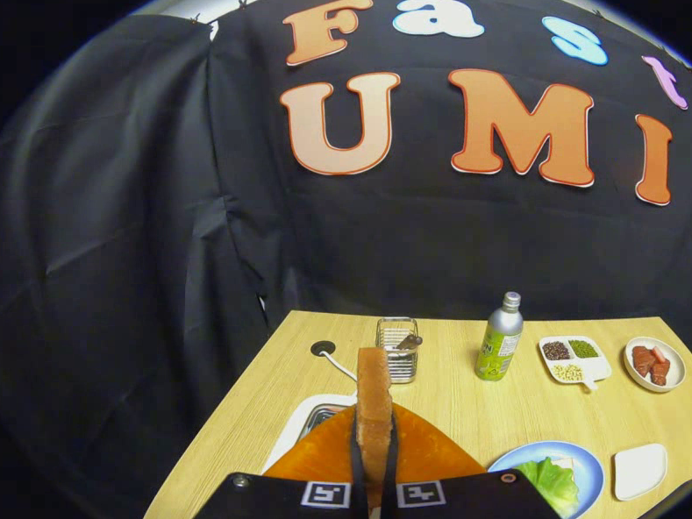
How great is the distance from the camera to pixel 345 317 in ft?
2.333

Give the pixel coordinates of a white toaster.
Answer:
(310,422)

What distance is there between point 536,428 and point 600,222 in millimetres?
584

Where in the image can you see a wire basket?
[397,346]

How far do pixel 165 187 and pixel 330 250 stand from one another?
0.529 metres

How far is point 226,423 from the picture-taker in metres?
0.383

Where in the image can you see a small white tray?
[639,470]

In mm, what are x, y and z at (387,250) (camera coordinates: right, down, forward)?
(109, -29, 764)

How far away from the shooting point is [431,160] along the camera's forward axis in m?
0.621

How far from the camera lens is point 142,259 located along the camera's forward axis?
23.98 inches

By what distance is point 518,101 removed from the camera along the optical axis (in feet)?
1.537

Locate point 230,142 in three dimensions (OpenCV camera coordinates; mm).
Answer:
(-355, -412, 756)

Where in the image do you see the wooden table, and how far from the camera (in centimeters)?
[508,409], 36.0 centimeters

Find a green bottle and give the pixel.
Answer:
[499, 340]

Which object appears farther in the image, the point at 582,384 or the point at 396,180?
the point at 396,180

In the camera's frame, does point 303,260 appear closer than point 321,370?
No

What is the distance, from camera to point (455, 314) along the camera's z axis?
75.7 cm

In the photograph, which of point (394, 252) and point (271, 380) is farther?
point (394, 252)

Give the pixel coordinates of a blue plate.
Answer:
[583, 460]

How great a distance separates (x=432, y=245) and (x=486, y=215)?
0.163 meters

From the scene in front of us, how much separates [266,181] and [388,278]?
497 mm

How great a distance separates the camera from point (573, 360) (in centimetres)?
41.7

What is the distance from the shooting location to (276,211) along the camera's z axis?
0.870 meters
